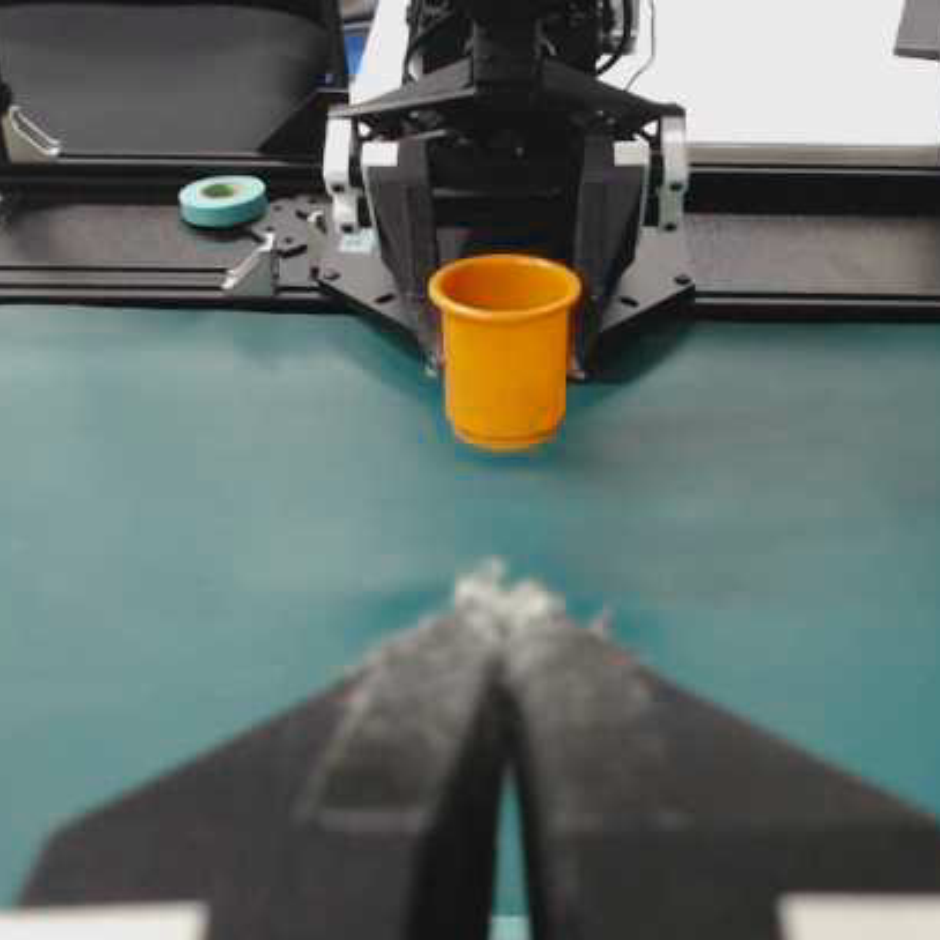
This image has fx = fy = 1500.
**Question:** Camera distance of the tape roll?
**Answer:** 0.860 m or so.

**Question:** Would you mind estimating how wide the tape roll is?
**Answer:** Maybe 0.050 m.

